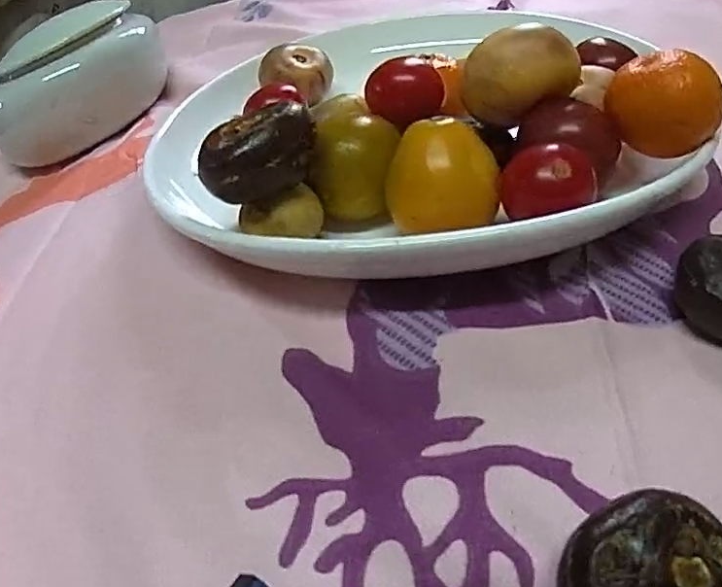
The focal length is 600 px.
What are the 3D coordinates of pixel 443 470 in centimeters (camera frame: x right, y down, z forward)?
(2.1, 4.5, 14.6)

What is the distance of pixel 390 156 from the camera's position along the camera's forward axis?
8.22 inches

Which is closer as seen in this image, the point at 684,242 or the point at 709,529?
the point at 709,529

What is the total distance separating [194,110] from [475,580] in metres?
0.263

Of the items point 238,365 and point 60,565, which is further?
point 238,365

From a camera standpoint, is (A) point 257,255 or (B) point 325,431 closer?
(B) point 325,431

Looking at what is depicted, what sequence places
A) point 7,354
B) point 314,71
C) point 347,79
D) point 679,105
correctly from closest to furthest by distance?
point 679,105 < point 7,354 < point 314,71 < point 347,79

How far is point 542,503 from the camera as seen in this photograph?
5.24 inches

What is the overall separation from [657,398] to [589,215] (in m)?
0.057

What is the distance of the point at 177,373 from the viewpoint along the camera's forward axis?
0.192 m

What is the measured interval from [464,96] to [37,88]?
11.32 inches

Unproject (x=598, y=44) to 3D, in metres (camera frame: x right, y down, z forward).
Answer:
(0.103, -0.122, 0.250)

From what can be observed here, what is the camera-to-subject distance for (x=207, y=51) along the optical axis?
17.74 inches

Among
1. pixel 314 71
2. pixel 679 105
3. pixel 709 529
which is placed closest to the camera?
pixel 709 529

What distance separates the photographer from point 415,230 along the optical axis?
0.192 meters

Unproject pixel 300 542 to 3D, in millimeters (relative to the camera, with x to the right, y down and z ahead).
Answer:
(-17, 61, 140)

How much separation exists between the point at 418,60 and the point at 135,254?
140mm

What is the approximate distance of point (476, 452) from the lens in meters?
0.148

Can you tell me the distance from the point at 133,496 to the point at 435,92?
0.567 ft

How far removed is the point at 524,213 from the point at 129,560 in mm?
153

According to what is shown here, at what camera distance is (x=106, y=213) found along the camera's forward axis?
11.31 inches

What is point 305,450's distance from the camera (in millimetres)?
160

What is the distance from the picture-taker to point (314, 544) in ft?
0.457
